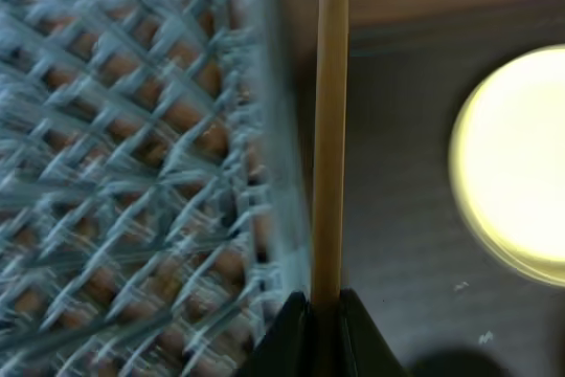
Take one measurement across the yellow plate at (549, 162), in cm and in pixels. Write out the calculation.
True size ≈ 18.7 cm
Edges: (550, 47), (550, 282)
Size in the image = 282 - 47 = 235 px
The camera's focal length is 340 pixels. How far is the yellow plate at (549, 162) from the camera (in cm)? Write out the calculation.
Distance = focal length * true size / size in the image = 340 * 18.7 / 235 = 27.1 cm
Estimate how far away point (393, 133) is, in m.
0.286
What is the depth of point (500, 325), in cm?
26.5
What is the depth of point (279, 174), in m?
0.277
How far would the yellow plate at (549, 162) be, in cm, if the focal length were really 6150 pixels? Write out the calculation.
Distance = focal length * true size / size in the image = 6150 * 18.7 / 235 = 489.4 cm
